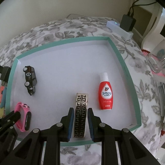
- Determine the distance from pixel [81, 81] to the patterned lighter located at [81, 111].
1: 9.2 centimeters 2: 6.3 centimeters
- 2
- what is distance of the patterned lighter located at [81, 111] to the camera
1: 19.0 centimeters 2: 5.4 centimeters 3: 12.5 centimeters 4: 8.3 centimeters
- 3
- Compared with the red bottle located at [105, 93], is pixel [19, 80] farther from the camera?
1: No 2: Yes
- 2
- How far does the camera sit from pixel [95, 140]?
1: 3.5 centimeters 2: 6.0 centimeters
- 2
- ok so pixel [81, 81] and pixel [112, 115], which one is further away from the camera in this shot
1: pixel [81, 81] 2: pixel [112, 115]
- 1
- If you measured from the camera, would pixel [65, 102] or pixel [66, 145] be closer?
1: pixel [65, 102] 2: pixel [66, 145]
- 2
- Depth to pixel [14, 98], please.
1: 22.8 centimeters 2: 15.0 centimeters 3: 6.5 centimeters 4: 9.8 centimeters
- 2
